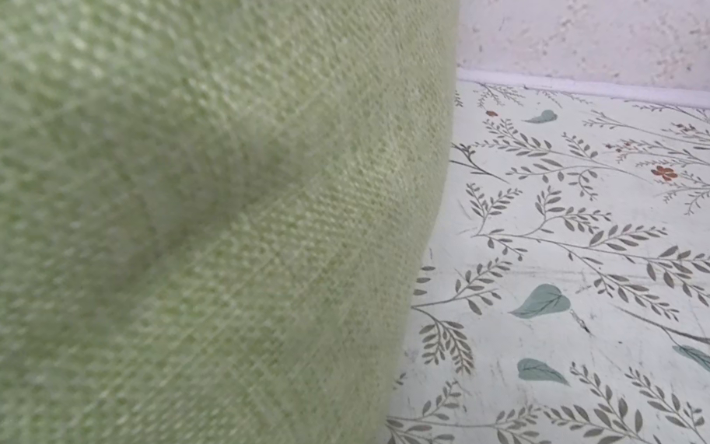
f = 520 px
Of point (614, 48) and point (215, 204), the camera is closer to point (215, 204).
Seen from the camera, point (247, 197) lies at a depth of 9.4 centimetres.
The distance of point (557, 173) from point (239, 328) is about 28.5 centimetres.
